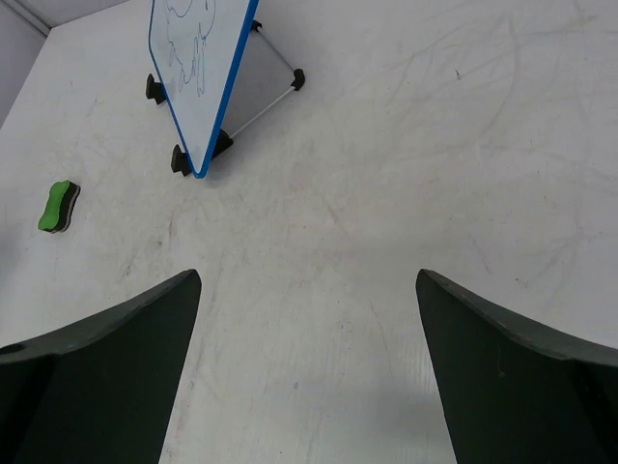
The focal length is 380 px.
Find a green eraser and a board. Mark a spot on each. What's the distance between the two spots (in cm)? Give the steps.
Green eraser: at (54, 219), depth ≈ 49.2 cm
Board: at (198, 38), depth ≈ 37.0 cm
Difference in the image plane ≈ 28.6 cm
Depth difference = 49.2 - 37.0 = 12.2 cm
Total distance = sqrt(difference in the image plane^2 + depth difference^2) = sqrt(28.6^2 + 12.2^2) = 31.1 cm
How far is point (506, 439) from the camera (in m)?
0.08
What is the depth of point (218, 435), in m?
0.31
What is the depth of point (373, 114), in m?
0.36
